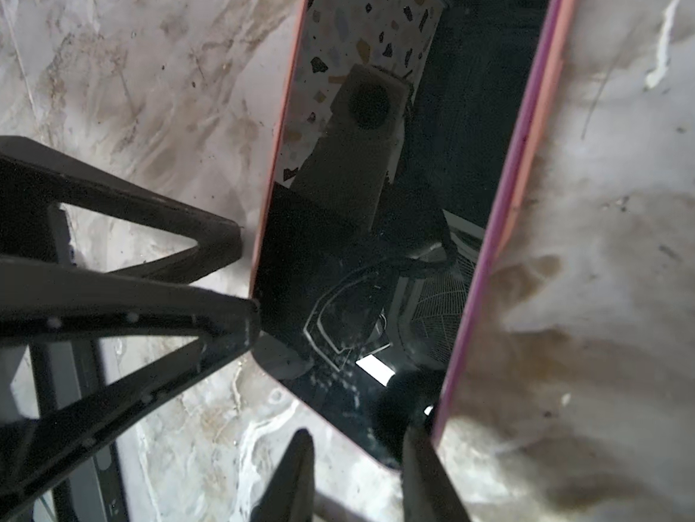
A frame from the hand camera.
1. Estimate the camera's range to pixel <234, 513>. Tell me briefly.
By my estimate, pixel <234, 513> is 0.179 m from the camera.
2. how far pixel <552, 297> from pixel <668, 417>
Answer in a sentence.
The real-world distance between pixel <552, 297> and pixel <668, 417> is approximately 0.031 m.
3. Depth of pixel <668, 417> from the viewer? Tell me briefly.
Pixel <668, 417> appears at a camera distance of 0.087 m.
